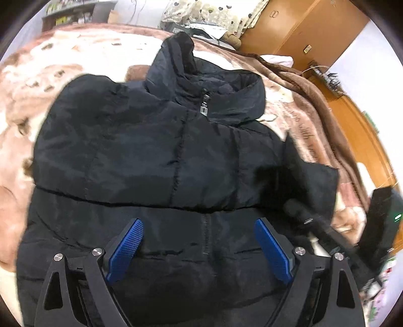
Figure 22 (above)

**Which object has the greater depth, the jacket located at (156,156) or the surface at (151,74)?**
The surface at (151,74).

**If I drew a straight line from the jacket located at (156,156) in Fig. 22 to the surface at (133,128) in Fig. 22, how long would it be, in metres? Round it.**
0.05 metres.

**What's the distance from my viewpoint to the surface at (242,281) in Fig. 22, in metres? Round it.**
0.15 metres.

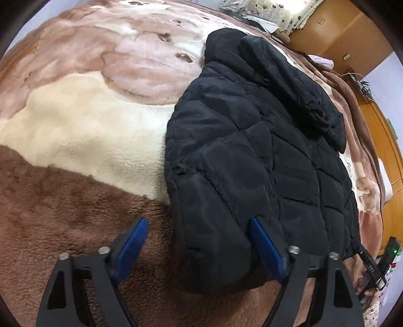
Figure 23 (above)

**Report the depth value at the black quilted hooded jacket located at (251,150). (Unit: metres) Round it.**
0.15 metres.

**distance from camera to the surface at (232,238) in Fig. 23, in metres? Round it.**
0.10 metres.

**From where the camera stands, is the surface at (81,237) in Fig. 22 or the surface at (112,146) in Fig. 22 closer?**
The surface at (81,237) in Fig. 22.

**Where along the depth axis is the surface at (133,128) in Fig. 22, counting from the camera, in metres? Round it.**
0.16 metres.

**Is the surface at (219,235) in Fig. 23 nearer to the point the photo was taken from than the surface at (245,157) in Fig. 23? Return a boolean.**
True

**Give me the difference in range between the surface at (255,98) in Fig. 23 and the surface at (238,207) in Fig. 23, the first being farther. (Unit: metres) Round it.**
0.09 metres.

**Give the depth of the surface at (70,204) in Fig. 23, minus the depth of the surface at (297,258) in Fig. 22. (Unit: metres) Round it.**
0.05 metres.

